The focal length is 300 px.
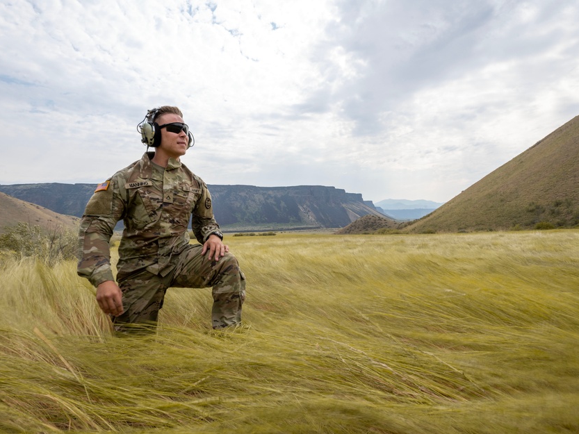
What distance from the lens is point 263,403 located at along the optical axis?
1.06 m

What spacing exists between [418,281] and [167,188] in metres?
2.67

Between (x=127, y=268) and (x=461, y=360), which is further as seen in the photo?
(x=127, y=268)

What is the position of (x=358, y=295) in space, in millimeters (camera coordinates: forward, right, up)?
(2849, 630, -729)

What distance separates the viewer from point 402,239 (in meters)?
18.3

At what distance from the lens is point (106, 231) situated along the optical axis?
2.27 metres

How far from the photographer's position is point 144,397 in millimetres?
1150

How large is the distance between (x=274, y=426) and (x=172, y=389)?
1.74 feet

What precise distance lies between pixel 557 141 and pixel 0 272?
7136 cm

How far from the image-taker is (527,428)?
37.4 inches

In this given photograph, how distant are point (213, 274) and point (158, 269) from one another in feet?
1.57

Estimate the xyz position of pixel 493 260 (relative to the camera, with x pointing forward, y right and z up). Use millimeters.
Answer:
(3897, 2528, -538)

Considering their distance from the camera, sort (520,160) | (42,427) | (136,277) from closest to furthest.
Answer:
(42,427), (136,277), (520,160)

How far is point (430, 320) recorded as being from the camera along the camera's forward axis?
2.25 m

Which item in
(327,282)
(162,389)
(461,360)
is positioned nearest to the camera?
(162,389)

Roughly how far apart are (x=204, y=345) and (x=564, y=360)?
1.67 m

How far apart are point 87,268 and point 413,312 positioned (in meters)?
2.39

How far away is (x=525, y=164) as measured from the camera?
55.3m

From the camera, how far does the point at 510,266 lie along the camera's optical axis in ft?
11.8

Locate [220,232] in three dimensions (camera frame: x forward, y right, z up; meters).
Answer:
(2.86, -0.66, -0.15)

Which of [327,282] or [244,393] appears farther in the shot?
[327,282]

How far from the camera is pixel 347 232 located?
7463cm
